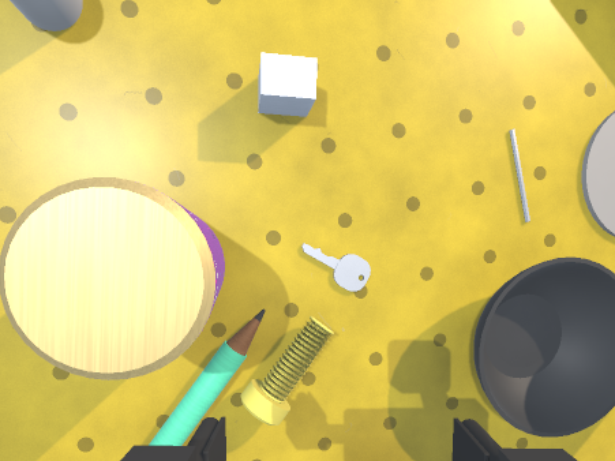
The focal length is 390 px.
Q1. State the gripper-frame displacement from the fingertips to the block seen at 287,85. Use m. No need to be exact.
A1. Left by 0.02 metres, then up by 0.15 metres, then forward by 0.10 metres

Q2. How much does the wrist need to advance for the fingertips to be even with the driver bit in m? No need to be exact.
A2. 0.16 metres

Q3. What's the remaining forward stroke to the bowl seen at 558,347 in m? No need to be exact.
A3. 0.16 metres

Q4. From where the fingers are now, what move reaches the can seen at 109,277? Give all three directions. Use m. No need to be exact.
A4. Left by 0.08 metres, then up by 0.05 metres, then forward by 0.01 metres

